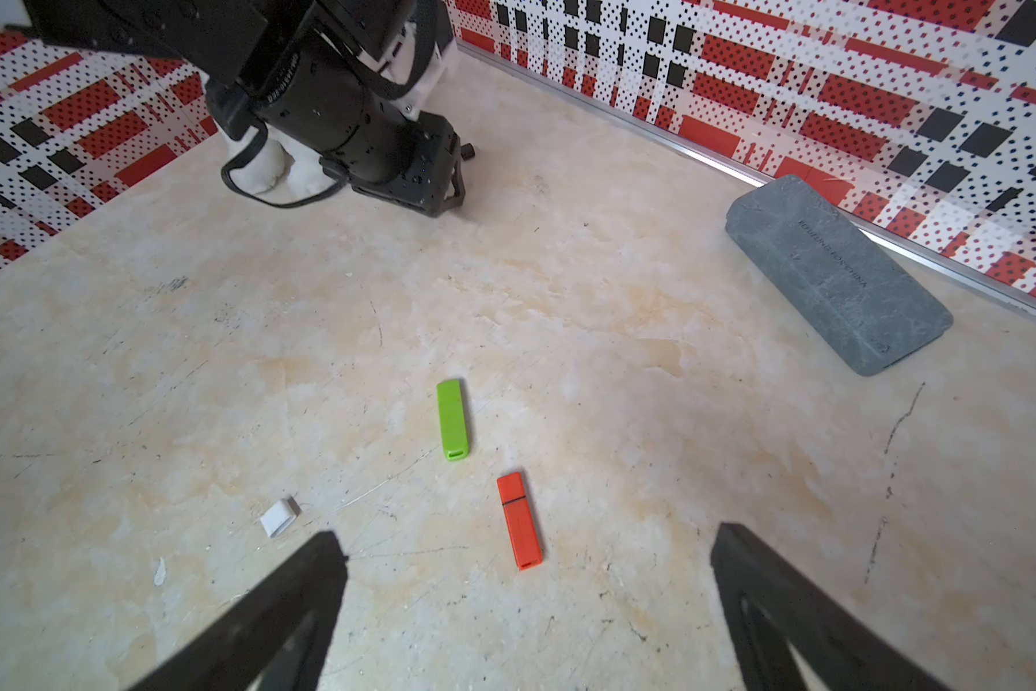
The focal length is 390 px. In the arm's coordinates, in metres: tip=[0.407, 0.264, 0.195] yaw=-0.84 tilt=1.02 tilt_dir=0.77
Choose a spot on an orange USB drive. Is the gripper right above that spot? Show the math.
Orange USB drive: pixel (511, 488)
Spot straight below the gripper: (546, 584)
Offset right in the picture ≈ -0.022 m
Offset up in the picture ≈ 0.053 m
Picture right, in the arm's axes = (cos(yaw), sin(yaw)) = (cos(-0.84), sin(-0.84)) = (0.667, -0.745)
Picture up, in the arm's axes = (-sin(yaw), cos(yaw)) = (0.745, 0.667)
Move = offset right · picture right + offset up · picture up = -0.022 · (0.667, -0.745) + 0.053 · (0.745, 0.667) = (0.025, 0.052) m
Goal = tip + move = (0.407, 0.264) + (0.025, 0.052) = (0.432, 0.316) m
Distance to move = √(0.025² + 0.052²) = 0.058 m
Lined up (within 0.02 m)? 0.058 ≥ 0.02, so no
